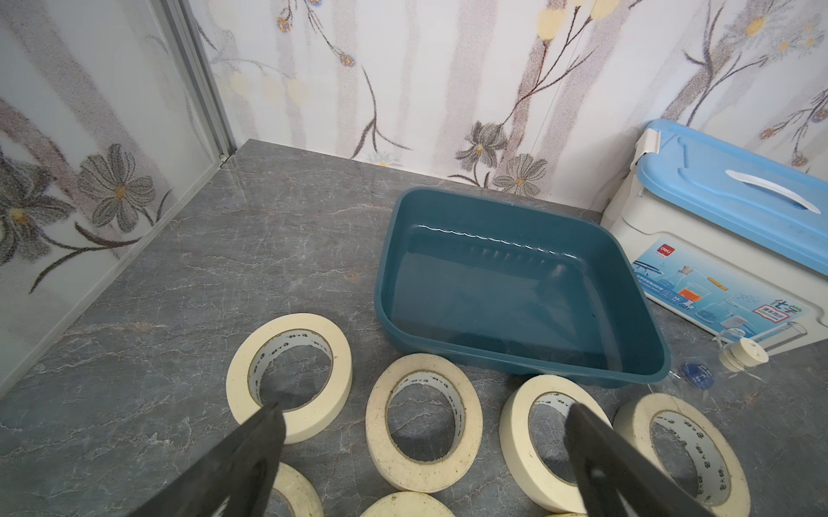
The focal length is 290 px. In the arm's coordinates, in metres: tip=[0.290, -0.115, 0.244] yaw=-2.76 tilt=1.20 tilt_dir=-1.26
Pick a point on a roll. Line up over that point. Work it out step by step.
Roll: at (421, 364)
Spot straight below the gripper: (372, 490)
Gap right in the image ≈ 0.039 m
Gap up in the image ≈ 0.101 m
Image right, in the arm's axes = (cos(yaw), sin(yaw)) = (cos(-2.76), sin(-2.76)) = (-0.928, -0.372)
Image up, in the arm's axes = (-sin(yaw), cos(yaw)) = (0.372, -0.928)
Move = gap right · image right + gap up · image up = 0.039 · (-0.928, -0.372) + 0.101 · (0.372, -0.928) = (0.001, -0.108) m
Goal = tip + move = (0.290, -0.115) + (0.001, -0.108) = (0.291, -0.223) m
Distance to move = √(0.001² + (-0.108)²) = 0.108 m
Lined up to begin with (within 0.02 m)? 0.108 ≥ 0.02, so no
